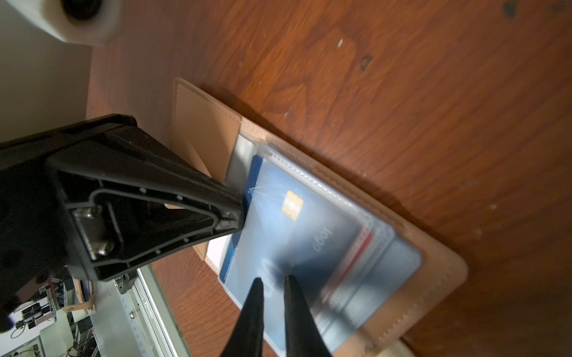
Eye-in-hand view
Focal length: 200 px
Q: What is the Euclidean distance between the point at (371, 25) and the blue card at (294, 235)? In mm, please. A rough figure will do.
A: 85
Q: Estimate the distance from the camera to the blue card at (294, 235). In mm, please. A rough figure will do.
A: 99
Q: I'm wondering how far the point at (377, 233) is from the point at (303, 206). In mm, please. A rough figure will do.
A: 32
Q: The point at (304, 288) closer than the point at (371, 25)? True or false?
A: false
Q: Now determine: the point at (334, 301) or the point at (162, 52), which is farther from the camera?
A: point at (162, 52)
